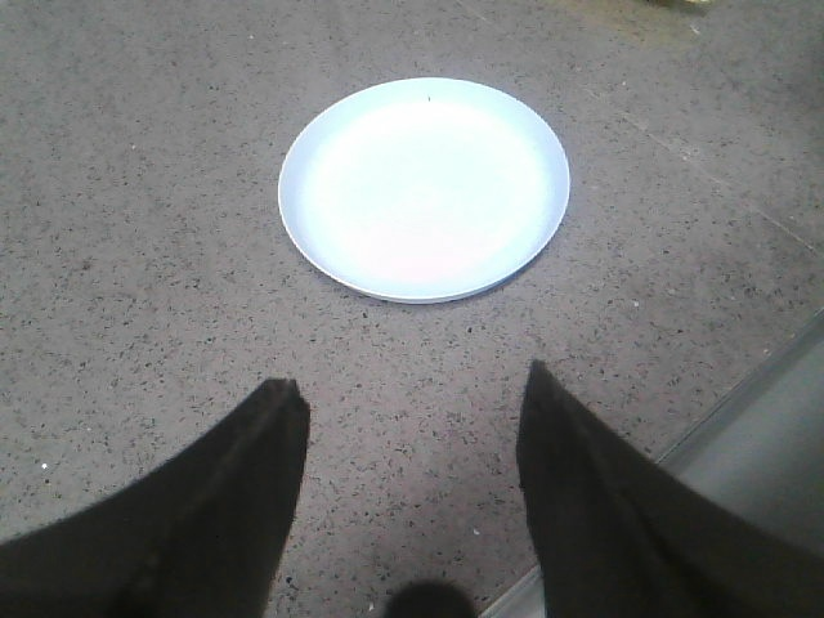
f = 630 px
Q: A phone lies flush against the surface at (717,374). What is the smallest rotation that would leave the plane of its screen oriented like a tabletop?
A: About 0 deg.
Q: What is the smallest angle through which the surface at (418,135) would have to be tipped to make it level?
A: About 2 deg.
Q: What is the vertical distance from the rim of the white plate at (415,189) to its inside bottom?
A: About 0.015m.
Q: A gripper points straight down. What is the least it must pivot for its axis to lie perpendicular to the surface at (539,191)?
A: About 19 deg.
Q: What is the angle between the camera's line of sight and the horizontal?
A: About 59 deg.
